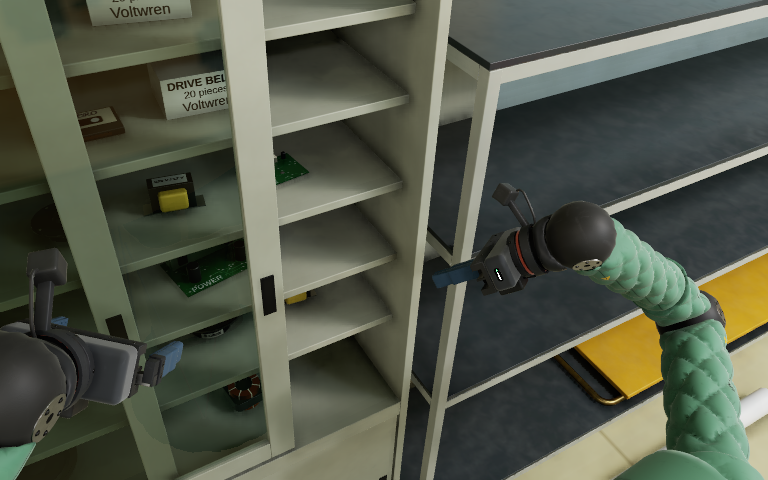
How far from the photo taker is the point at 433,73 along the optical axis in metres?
0.94

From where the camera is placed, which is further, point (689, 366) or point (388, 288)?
point (388, 288)

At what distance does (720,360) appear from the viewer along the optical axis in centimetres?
106.7

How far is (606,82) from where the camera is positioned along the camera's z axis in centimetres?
175.0

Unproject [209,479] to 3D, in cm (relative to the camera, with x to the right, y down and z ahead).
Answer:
(-32.5, 44.6, 124.4)

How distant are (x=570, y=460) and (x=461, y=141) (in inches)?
47.27

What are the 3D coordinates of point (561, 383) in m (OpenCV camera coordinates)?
(0.585, 0.473, 2.205)

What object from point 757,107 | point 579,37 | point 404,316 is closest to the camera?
point 579,37

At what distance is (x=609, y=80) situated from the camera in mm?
1760

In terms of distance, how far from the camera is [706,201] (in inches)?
82.09

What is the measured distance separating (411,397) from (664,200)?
1.00 meters

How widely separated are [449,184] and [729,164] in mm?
665

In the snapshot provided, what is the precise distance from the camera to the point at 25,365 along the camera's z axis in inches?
17.74

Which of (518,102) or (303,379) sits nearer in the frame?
(303,379)

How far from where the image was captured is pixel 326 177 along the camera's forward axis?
1117mm

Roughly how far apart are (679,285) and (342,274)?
1.831ft

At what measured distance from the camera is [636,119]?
5.264 ft

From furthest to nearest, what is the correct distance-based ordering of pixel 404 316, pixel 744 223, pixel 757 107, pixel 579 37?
1. pixel 744 223
2. pixel 757 107
3. pixel 404 316
4. pixel 579 37

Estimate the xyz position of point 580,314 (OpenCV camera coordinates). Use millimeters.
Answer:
(494, 187, 1683)

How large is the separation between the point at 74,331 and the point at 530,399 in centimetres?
178.1

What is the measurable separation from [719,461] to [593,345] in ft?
4.77

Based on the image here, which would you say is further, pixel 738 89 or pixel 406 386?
pixel 738 89

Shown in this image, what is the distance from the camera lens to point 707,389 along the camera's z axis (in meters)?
1.00
